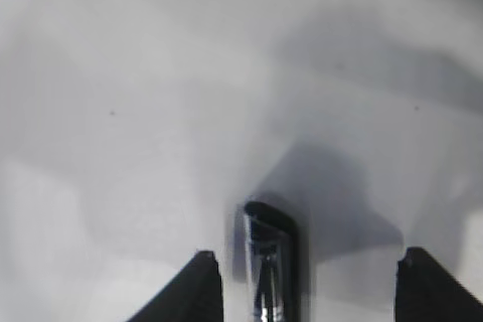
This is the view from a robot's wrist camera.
the pen at (272,231) relative to gripper:
left 1cm, up 1cm, forward 0cm
